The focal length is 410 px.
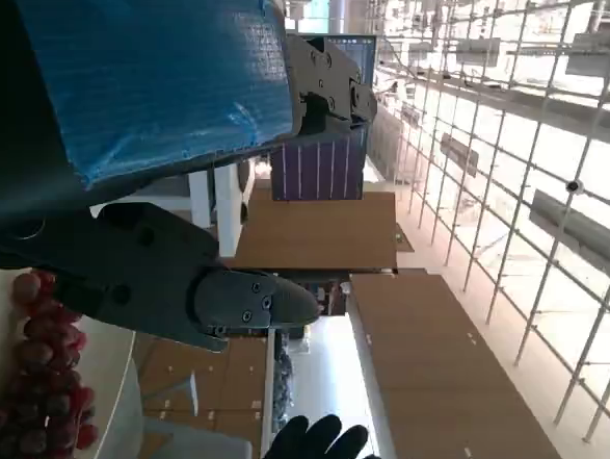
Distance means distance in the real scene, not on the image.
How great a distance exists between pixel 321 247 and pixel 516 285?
67.80 inches

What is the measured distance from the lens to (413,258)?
418.7 cm

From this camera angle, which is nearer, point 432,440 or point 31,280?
point 31,280

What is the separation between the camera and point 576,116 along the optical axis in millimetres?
2842

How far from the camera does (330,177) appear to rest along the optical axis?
4.957 ft

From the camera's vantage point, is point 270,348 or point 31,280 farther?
point 270,348

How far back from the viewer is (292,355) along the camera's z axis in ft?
9.859

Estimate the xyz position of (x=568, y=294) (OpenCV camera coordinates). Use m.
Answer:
(1.951, 0.477, 2.977)

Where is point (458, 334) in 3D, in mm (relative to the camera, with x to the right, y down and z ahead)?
(1039, 710, 2732)

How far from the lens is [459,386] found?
2.349 metres

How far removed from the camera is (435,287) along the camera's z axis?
3202 millimetres

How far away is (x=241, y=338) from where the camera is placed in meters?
2.607

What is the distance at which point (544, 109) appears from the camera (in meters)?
3.113

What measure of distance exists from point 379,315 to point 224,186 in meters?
1.888

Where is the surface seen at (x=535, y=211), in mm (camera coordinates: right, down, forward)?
(1883, -144, 3306)

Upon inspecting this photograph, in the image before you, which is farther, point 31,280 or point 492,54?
point 492,54

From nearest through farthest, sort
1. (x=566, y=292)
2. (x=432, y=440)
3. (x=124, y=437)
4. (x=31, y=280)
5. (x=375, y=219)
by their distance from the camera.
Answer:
(x=31, y=280) < (x=124, y=437) < (x=432, y=440) < (x=566, y=292) < (x=375, y=219)

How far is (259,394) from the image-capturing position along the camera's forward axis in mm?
2288

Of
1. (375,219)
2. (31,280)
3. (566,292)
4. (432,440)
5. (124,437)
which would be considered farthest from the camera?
(375,219)

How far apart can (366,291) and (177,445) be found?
1.972 meters

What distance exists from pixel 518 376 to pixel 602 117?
183.4 centimetres

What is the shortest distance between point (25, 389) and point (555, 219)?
3535 millimetres

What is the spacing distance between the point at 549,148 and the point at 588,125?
480 millimetres
